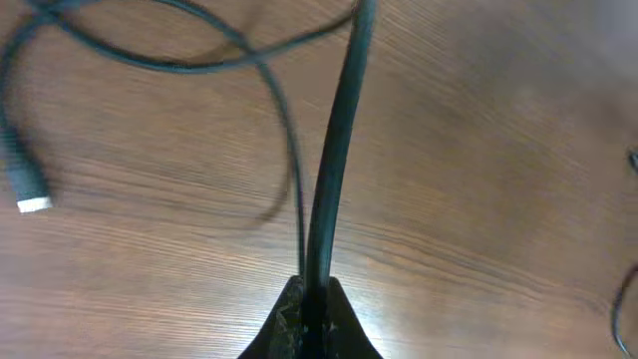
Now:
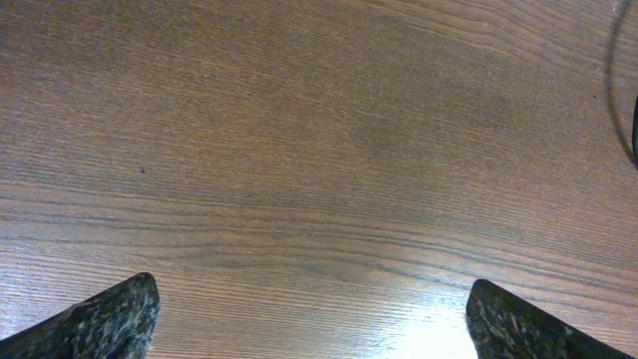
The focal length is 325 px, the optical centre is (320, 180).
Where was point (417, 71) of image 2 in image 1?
[407, 115]
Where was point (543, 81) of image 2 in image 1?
[481, 134]
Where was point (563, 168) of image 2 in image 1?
[486, 194]
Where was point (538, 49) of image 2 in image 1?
[481, 112]
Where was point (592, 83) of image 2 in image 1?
[508, 139]
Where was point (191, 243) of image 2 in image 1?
[236, 227]
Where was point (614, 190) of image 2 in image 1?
[512, 213]
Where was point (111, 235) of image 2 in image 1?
[173, 215]
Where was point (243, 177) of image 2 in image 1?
[281, 178]
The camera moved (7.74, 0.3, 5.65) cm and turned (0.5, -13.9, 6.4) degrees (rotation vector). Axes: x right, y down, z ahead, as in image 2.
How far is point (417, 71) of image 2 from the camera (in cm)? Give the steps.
In image 1: (407, 115)
Lens distortion: small
With the camera's turn undone = (407, 115) rotated by (-0.5, 13.9, -6.4) degrees = (490, 97)
Shift in x = 490 - 417 = 73 px
Pixels from centre = 490 - 320 = 170 px
Depth = (focal length * move right - pixels from centre * move ahead) / shift = (325 * 7.74 - 170 * 5.65) / 73 = (2515.5 - 960.5) / 73 = 1555 / 73 = 21.3 cm
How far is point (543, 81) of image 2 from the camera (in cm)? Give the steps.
In image 1: (481, 134)
Lens distortion: small
With the camera's turn undone = (481, 134) rotated by (-0.5, 13.9, -6.4) degrees = (587, 104)
Shift in x = 587 - 543 = 44 px
Pixels from centre = 587 - 320 = 267 px
Depth = (focal length * move right - pixels from centre * move ahead) / shift = (325 * 7.74 - 267 * 5.65) / 44 = (2515.5 - 1508.55) / 44 = 1006.95 / 44 = 22.9 cm
